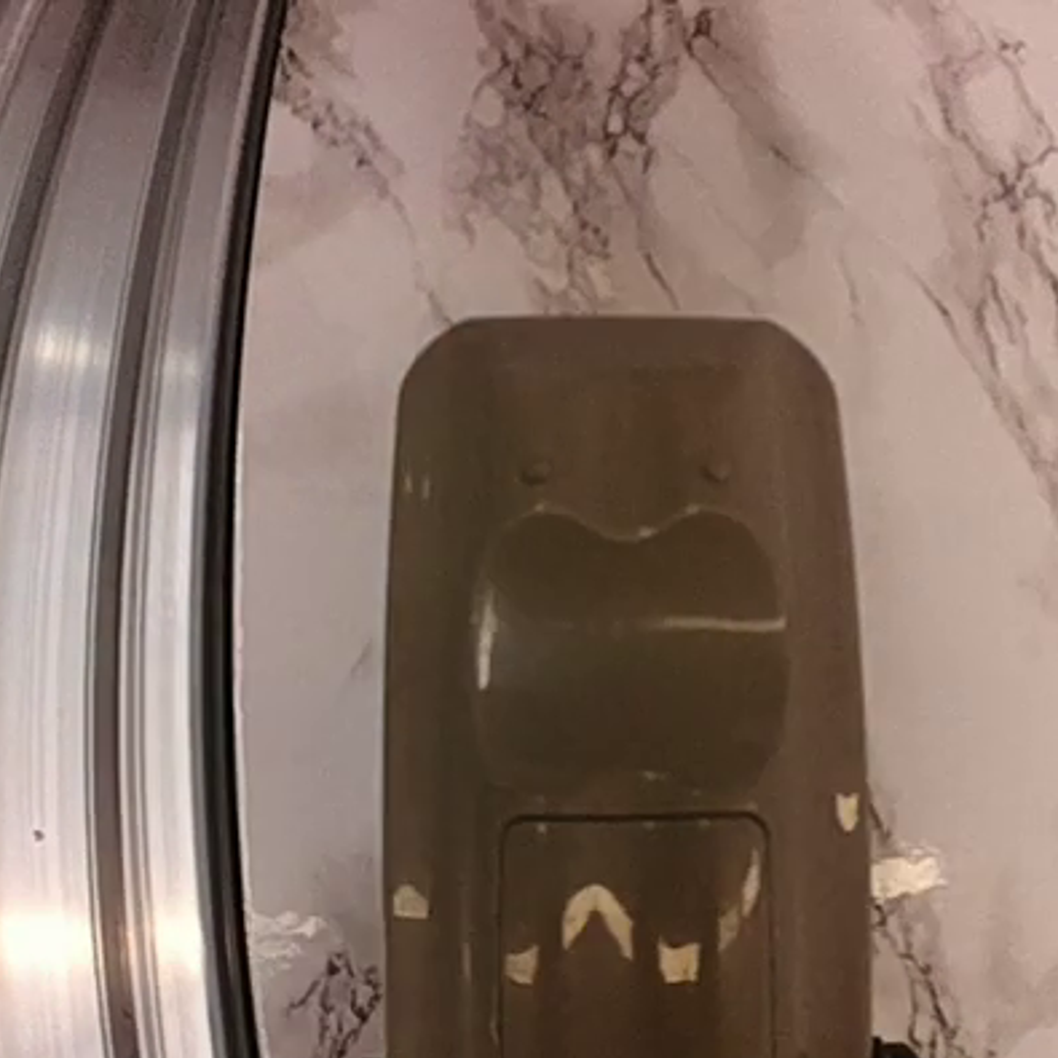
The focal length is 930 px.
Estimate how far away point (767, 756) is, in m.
0.081
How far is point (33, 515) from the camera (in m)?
0.136
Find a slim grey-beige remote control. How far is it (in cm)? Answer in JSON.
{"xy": [628, 804], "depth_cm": 7.9}
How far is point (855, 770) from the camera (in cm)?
8.7
